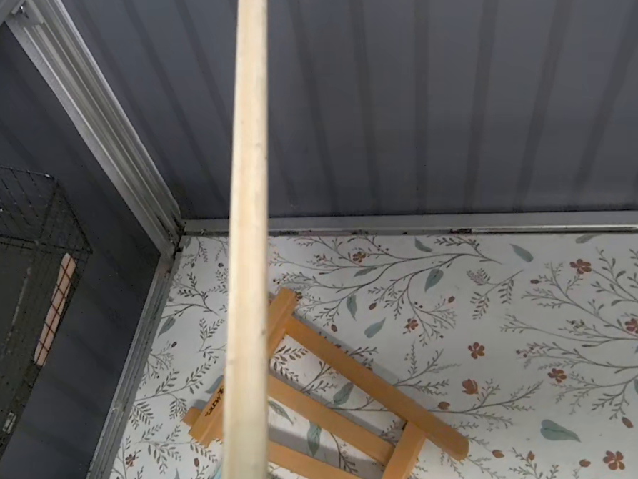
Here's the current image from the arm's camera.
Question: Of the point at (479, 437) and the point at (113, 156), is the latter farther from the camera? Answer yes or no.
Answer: yes

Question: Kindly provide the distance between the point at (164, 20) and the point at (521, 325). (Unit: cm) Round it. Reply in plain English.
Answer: Estimated: 48 centimetres.

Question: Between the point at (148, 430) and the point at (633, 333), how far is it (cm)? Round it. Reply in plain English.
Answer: Roughly 52 centimetres.

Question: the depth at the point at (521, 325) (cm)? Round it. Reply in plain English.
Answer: The camera is 55 centimetres from the point at (521, 325).

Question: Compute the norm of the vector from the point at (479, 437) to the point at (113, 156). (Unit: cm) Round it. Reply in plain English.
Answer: Just about 53 centimetres.

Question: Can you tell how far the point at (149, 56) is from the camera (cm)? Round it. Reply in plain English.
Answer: Close to 53 centimetres.

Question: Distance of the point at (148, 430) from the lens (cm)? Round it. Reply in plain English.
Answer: The depth is 54 centimetres.

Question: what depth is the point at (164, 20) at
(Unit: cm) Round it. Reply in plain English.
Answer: The camera is 50 centimetres from the point at (164, 20).

